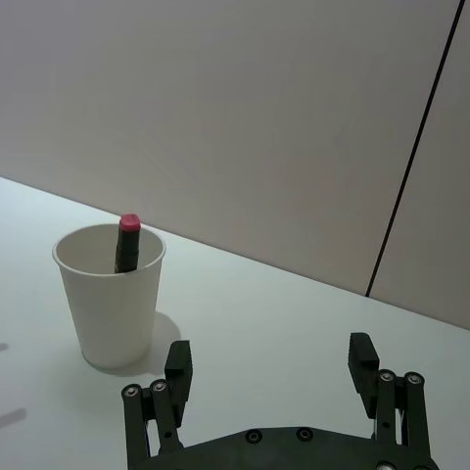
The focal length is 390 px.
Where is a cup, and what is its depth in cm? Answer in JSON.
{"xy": [112, 294], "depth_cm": 29.6}
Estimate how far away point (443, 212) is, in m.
0.42
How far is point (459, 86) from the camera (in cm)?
36.5
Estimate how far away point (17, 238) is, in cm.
51.6
